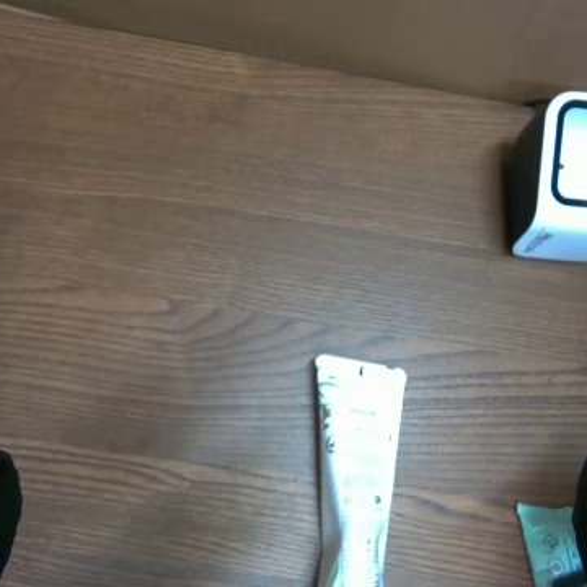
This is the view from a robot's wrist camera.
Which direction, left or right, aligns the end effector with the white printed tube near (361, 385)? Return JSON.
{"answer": "right"}

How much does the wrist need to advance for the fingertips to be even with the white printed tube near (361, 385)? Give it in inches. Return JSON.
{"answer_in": 10.8}

